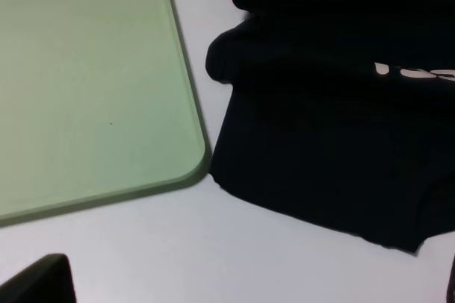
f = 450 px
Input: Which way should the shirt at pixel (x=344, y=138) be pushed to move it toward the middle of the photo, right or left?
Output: left
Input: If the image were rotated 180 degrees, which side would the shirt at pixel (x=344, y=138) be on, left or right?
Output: left
